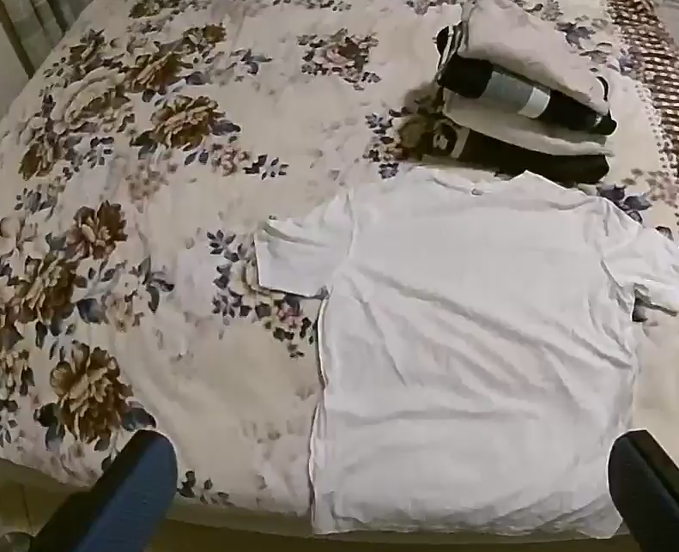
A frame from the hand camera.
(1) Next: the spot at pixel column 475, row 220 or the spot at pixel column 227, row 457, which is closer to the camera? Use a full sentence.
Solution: Depth-wise, of the spot at pixel column 475, row 220 and the spot at pixel column 227, row 457, the nearer is the spot at pixel column 227, row 457.
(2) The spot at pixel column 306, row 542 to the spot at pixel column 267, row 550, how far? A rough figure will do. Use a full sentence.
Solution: A string stretched from the spot at pixel column 306, row 542 to the spot at pixel column 267, row 550 would measure 9 centimeters.
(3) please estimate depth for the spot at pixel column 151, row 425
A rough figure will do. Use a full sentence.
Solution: The spot at pixel column 151, row 425 lies at roughly 72 centimeters from the camera.
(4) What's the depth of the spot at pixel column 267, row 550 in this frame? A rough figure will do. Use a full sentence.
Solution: The spot at pixel column 267, row 550 lies at roughly 102 centimeters from the camera.
